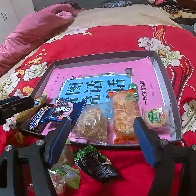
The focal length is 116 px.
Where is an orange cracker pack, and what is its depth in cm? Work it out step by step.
Position in the image: (124, 113)
Endpoints: (113, 117), (140, 114)
Size in the image = sqrt((140 - 113)^2 + (117 - 114)^2) = 27 px
True size ≈ 4.1 cm
Depth = focal length * true size / size in the image = 116 * 4.1 / 27 = 17.6 cm
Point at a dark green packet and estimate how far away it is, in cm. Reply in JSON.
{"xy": [96, 162], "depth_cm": 12.4}
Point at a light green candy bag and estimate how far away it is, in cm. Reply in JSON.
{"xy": [64, 175], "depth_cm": 11.7}
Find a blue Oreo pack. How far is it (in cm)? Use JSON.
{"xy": [62, 111], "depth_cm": 19.6}
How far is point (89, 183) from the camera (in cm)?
12.9
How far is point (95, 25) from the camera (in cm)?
65.0
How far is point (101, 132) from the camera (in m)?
0.15
